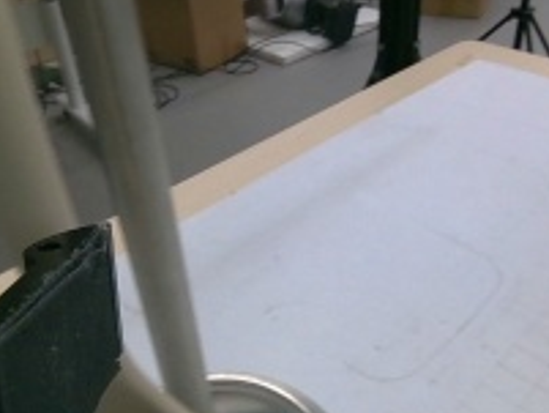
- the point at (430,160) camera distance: 54.3 centimeters
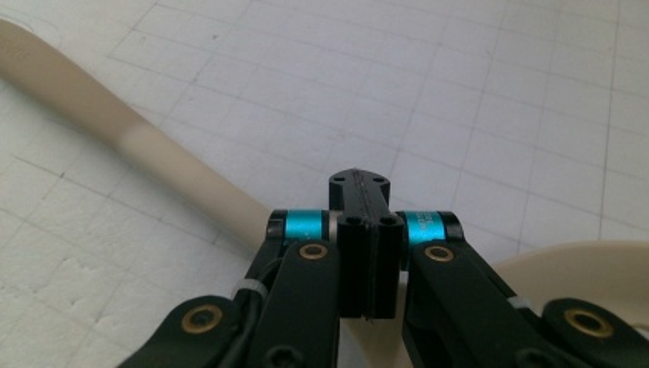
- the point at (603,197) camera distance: 11.5 centimeters
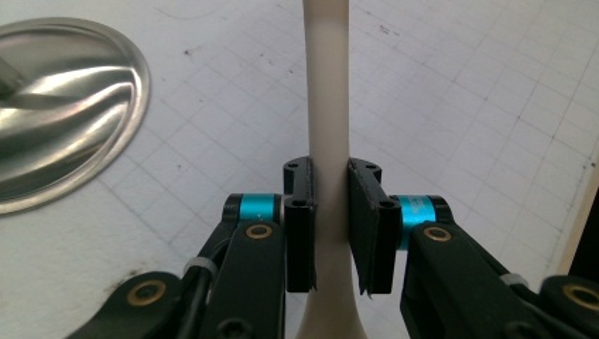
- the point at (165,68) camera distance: 20.9 centimeters
